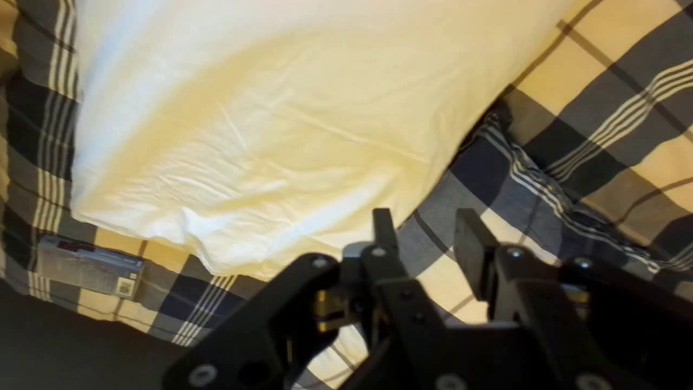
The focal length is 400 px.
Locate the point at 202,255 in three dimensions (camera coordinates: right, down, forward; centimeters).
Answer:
(-22.2, 8.9, 60.1)

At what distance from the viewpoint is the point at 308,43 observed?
0.366 meters

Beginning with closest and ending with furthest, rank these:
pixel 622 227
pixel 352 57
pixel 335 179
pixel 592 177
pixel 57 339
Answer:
pixel 352 57 → pixel 335 179 → pixel 592 177 → pixel 622 227 → pixel 57 339

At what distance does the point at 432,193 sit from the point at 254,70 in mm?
272

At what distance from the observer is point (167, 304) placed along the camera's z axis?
0.847 metres

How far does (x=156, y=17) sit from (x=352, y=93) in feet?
0.676

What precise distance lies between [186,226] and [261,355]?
0.523 meters

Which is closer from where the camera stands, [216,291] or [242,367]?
[242,367]

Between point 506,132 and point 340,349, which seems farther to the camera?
point 340,349

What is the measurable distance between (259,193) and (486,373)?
41.9 cm

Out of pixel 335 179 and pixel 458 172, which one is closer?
pixel 335 179

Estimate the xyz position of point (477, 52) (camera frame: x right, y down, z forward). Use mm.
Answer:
(119, -134, 370)

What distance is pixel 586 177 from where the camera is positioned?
22.98 inches

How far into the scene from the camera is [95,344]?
176.8cm

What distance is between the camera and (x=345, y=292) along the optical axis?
0.118m

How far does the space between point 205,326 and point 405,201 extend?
24.93 inches

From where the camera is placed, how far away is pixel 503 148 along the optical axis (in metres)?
0.501

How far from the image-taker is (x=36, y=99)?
524 millimetres

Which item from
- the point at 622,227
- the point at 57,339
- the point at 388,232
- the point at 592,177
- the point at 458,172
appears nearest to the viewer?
the point at 388,232

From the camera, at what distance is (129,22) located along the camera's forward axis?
405 mm

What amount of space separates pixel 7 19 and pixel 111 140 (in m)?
0.173

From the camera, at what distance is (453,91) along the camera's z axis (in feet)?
1.302

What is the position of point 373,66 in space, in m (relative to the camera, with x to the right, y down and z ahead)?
(0.023, -0.126, 0.384)
